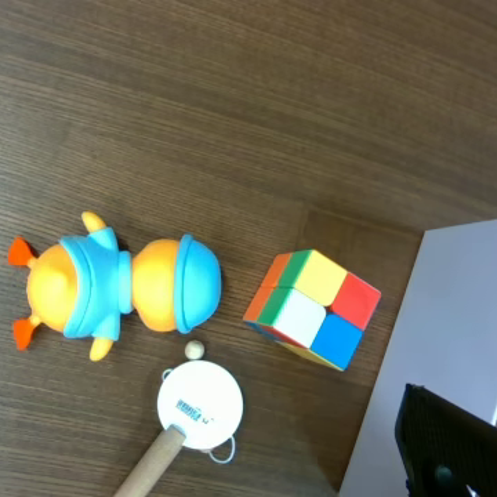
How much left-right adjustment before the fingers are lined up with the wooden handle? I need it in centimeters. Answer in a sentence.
The left-right offset of the wooden handle with respect to the end effector is 2.1 cm left.
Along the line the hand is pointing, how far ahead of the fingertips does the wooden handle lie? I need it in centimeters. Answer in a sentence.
Counting only the direction the gripper points, the wooden handle is ahead of the jaw tips by 10.0 cm.
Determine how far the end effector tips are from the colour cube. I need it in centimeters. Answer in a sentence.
Measured from the fingertips, the colour cube is 16.3 cm away.
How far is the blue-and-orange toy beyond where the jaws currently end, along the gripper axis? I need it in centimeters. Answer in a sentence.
The axial distance from the jaws to the blue-and-orange toy is 12.1 cm.
